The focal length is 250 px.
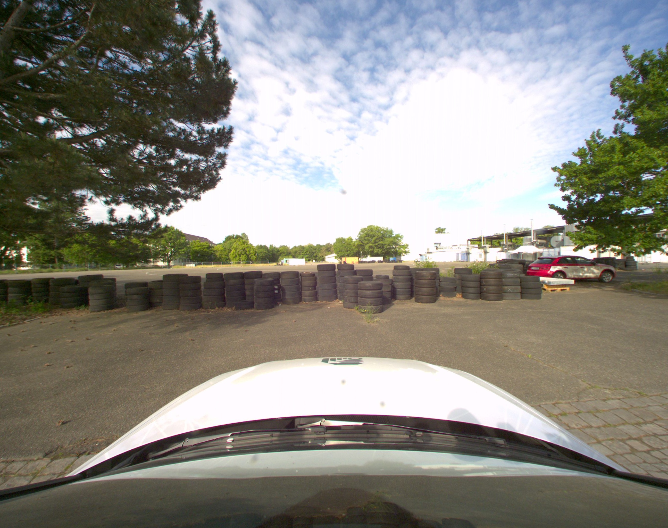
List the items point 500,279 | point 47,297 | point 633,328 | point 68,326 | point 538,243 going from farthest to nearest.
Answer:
point 538,243, point 47,297, point 500,279, point 68,326, point 633,328

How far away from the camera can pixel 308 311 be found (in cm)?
711

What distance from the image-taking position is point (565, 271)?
42.1ft

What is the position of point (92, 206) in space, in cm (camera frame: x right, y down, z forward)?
(-530, -119, 538)

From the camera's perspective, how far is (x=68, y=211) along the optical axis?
4916mm

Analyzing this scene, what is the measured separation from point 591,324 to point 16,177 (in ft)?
36.2

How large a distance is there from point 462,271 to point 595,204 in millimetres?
6447

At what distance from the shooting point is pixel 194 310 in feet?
26.7

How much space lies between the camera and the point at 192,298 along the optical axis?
26.9 feet

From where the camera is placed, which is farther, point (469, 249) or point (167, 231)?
point (469, 249)

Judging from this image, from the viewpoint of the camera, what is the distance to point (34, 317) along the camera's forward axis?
24.1ft

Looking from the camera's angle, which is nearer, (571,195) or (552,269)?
(571,195)

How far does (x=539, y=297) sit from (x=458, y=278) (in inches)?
100

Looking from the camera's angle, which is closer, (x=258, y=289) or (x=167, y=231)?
(x=258, y=289)

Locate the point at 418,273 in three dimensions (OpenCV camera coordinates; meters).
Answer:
(2.65, 0.34, 8.25)

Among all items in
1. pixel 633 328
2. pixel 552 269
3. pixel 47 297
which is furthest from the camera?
pixel 552 269

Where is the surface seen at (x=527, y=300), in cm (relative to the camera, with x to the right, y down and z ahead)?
(628, 126, 829)

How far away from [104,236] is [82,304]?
3.35 metres

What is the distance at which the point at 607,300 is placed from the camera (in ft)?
26.4

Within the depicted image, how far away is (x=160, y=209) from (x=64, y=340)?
6314 millimetres

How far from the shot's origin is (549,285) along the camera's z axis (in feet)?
35.0

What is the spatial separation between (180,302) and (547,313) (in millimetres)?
10919

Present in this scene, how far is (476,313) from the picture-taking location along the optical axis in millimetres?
6519
